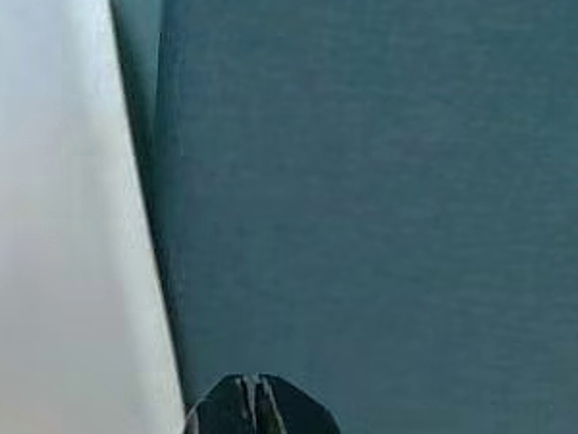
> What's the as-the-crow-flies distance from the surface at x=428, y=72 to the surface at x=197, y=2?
0.096 meters.
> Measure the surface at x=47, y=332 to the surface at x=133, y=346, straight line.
0.043 meters.
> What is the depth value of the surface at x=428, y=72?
0.328 meters.
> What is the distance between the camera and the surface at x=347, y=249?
0.380 meters.
